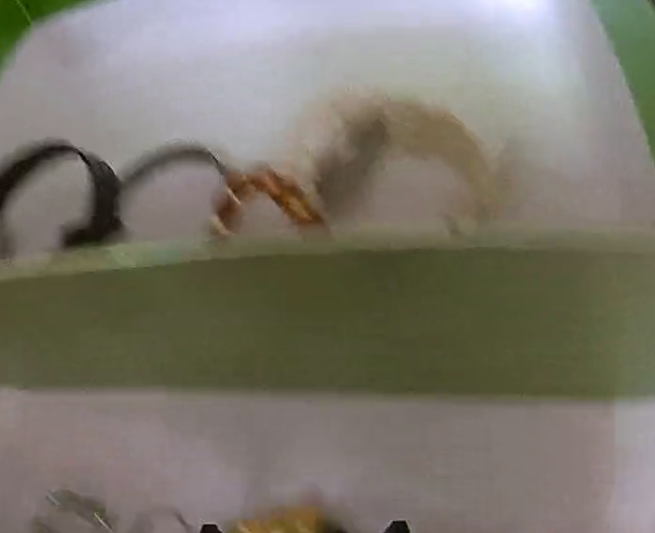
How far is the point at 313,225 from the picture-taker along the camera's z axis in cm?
14.7

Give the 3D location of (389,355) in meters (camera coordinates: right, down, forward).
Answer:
(0.014, 0.020, 0.130)

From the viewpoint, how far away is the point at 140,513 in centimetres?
14.7

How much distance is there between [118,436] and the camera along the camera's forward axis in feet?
0.533

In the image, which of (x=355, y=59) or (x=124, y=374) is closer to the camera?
(x=124, y=374)

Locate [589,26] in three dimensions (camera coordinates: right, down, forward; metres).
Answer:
(0.096, -0.094, 0.187)

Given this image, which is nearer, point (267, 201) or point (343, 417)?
point (343, 417)

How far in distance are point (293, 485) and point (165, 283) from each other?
0.067m

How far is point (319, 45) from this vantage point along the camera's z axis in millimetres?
249

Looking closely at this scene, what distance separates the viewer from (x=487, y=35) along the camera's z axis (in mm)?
232

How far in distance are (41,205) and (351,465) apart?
0.591 feet

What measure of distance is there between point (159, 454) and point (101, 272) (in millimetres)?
72

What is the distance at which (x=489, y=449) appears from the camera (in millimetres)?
138

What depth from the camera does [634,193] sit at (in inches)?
6.05

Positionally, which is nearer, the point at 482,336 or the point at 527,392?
the point at 482,336

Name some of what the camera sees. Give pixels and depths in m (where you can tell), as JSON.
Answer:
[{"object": "pale bracelet", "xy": [410, 133]}, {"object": "green box", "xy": [269, 330], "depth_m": 0.125}]

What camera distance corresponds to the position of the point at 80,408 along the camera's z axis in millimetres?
171

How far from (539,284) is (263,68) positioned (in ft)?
0.612
